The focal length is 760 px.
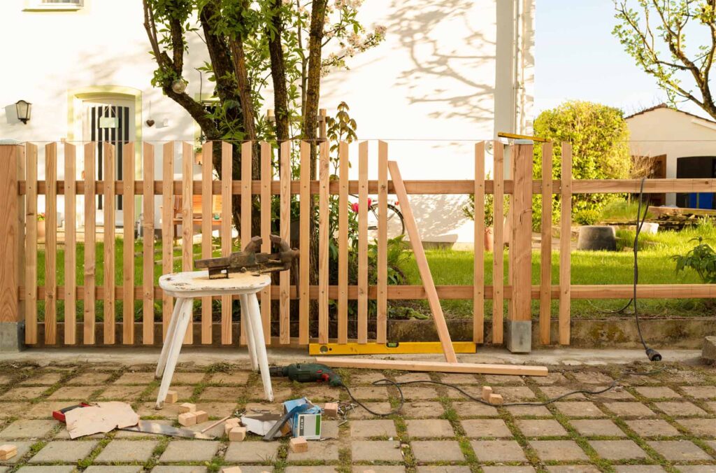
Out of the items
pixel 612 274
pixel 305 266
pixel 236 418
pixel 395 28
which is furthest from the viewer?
pixel 395 28

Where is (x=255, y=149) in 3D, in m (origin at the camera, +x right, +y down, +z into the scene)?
(-0.76, -0.65, 5.64)

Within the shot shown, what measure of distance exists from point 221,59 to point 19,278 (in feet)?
6.96

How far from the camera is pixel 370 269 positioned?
19.4ft

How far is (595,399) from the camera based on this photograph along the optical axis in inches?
165

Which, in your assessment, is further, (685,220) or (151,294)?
(685,220)

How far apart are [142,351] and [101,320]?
603 mm

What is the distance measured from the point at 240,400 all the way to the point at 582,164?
11324mm

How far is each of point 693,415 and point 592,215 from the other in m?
9.49

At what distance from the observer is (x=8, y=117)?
12242 mm

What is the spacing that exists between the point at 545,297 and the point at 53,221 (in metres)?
3.39

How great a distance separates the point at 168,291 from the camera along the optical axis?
153 inches

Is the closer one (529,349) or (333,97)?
(529,349)

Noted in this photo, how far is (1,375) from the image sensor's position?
15.2ft

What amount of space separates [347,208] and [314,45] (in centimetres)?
150

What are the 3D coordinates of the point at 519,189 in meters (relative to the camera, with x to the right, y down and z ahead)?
(1.10, -0.32, 5.15)

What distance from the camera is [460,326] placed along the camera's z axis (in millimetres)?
5332

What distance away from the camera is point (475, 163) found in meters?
5.01

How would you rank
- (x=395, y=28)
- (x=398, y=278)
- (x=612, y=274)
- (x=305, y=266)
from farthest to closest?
(x=395, y=28)
(x=612, y=274)
(x=398, y=278)
(x=305, y=266)

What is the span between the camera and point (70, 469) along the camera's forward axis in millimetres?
3131

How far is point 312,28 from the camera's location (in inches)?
231

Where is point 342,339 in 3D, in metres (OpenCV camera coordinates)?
(-0.11, 0.70, 5.11)
